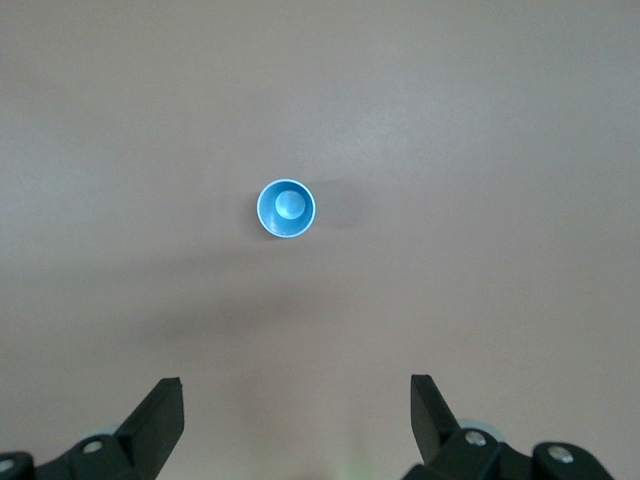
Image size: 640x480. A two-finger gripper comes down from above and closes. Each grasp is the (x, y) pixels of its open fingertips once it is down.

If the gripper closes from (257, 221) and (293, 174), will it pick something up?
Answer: Yes

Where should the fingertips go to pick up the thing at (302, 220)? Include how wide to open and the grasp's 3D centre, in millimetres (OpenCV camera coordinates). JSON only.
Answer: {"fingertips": [[284, 174], [313, 226]], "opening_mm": 90, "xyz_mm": [-35, -62, 586]}

